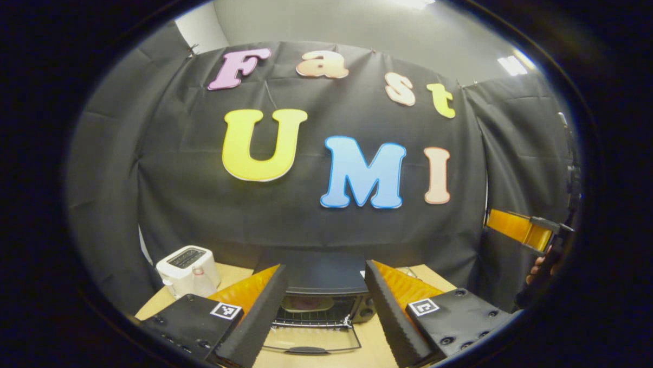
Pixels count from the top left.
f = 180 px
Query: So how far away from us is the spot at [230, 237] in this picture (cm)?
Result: 62.6 cm
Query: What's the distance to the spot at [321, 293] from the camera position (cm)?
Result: 32.0 cm
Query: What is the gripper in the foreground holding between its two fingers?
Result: Nothing, it's empty.
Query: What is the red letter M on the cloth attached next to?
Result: The M is blue, not red; it's between the U and the I.
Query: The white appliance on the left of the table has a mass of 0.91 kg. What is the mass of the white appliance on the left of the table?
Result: 0.91 kg
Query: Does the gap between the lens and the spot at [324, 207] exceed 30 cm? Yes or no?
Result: Yes
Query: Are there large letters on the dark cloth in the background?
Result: Yes, there are.
